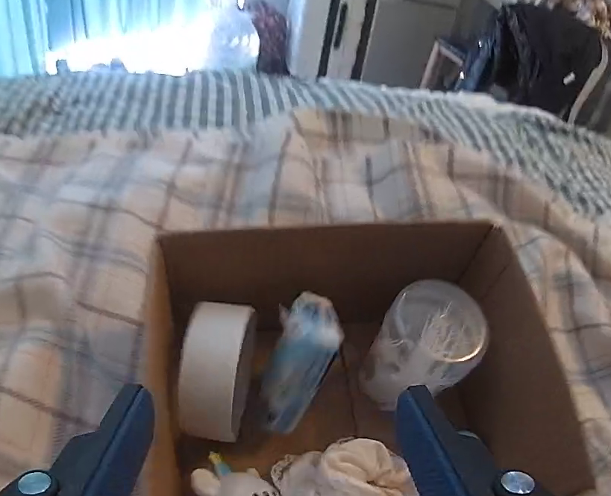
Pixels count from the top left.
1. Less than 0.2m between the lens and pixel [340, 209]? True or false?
False.
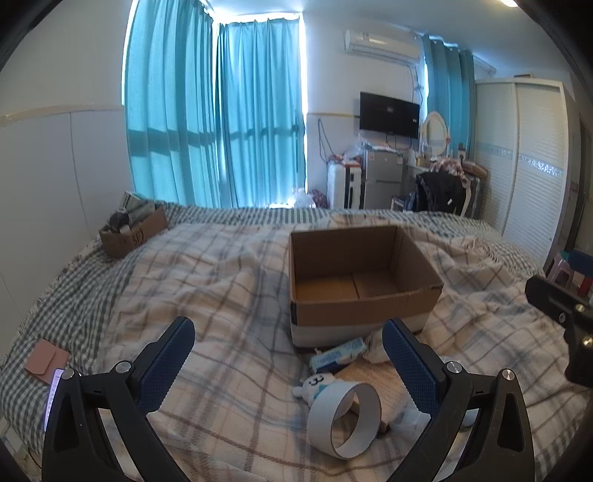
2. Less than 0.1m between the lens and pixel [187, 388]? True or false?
False.
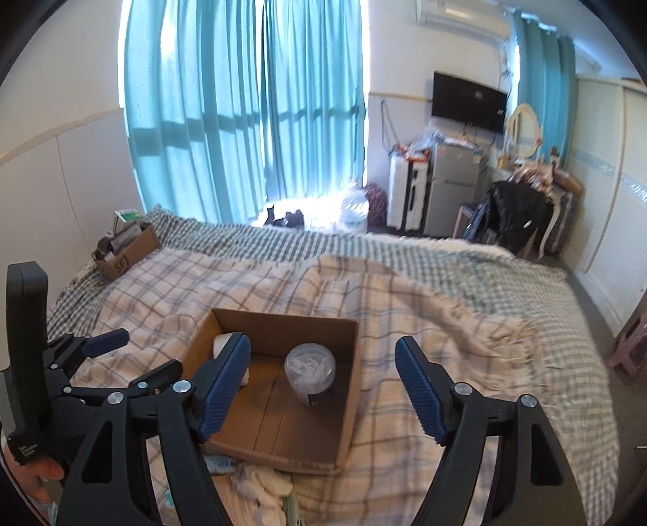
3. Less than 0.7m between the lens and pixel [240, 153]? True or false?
False.
